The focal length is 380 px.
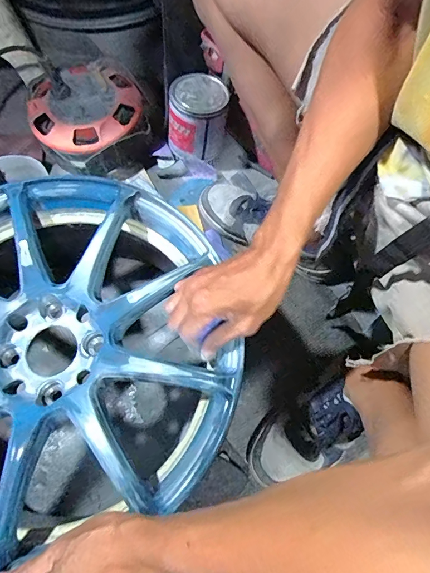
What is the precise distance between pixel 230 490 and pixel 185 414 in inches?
4.77

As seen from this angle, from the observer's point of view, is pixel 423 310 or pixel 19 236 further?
pixel 19 236

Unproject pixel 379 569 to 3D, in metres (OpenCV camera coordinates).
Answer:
(0.066, 0.114, 0.153)

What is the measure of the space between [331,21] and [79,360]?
1.500 ft

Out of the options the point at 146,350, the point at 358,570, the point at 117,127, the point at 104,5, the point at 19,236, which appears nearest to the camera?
the point at 358,570

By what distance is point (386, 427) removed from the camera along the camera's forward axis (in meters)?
0.365

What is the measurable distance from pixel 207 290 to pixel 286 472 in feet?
0.953

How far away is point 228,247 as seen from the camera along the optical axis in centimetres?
68.1

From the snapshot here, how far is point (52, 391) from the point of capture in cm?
43.1

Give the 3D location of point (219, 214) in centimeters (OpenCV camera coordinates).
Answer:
(0.7, -12.4, 65.5)

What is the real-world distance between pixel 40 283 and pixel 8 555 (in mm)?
267

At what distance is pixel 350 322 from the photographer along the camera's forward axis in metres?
0.624

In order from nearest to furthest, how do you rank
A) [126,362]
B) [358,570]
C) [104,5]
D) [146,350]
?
[358,570]
[126,362]
[146,350]
[104,5]

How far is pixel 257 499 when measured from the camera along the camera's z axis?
237mm

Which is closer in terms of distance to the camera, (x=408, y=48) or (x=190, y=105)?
(x=408, y=48)

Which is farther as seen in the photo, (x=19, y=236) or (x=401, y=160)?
(x=19, y=236)

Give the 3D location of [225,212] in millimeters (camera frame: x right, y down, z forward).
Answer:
(19, -127, 651)

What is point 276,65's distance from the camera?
1.499ft

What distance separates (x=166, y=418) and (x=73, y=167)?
1.492 ft

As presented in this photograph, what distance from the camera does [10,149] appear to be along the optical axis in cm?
67.0

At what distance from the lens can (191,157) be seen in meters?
0.720

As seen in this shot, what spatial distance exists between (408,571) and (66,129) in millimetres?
710

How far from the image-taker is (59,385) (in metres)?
0.429
